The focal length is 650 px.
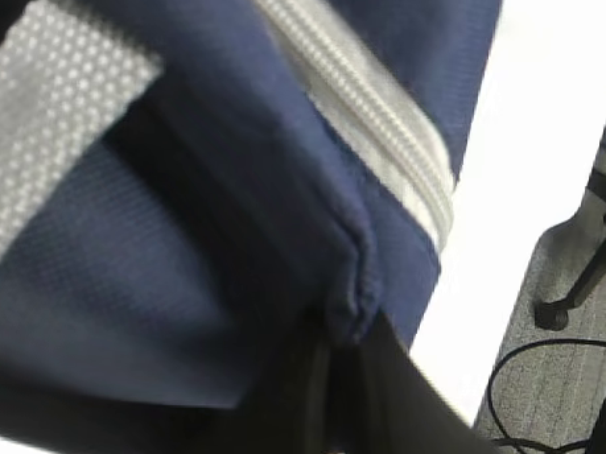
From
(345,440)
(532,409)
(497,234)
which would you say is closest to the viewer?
(345,440)

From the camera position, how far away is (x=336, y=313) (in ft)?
0.36

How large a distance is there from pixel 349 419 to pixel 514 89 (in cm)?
39.0

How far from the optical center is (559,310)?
1346 millimetres

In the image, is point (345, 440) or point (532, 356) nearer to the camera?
point (345, 440)

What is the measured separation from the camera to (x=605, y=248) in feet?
4.67

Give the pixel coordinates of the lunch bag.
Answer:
[239, 174]

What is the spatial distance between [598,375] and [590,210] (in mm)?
390

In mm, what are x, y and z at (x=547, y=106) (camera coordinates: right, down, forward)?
(176, -87, 460)

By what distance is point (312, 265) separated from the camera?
113 millimetres

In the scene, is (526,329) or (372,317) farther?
(526,329)

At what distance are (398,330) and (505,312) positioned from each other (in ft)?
0.92

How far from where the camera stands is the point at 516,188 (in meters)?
0.42

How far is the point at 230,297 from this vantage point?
0.13 m

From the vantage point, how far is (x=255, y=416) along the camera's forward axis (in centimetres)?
8.1

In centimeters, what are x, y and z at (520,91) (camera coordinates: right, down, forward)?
(15.3, -9.5, 44.9)

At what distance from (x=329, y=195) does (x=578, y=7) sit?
50.7 centimetres

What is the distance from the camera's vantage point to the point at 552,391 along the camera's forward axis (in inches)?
50.73
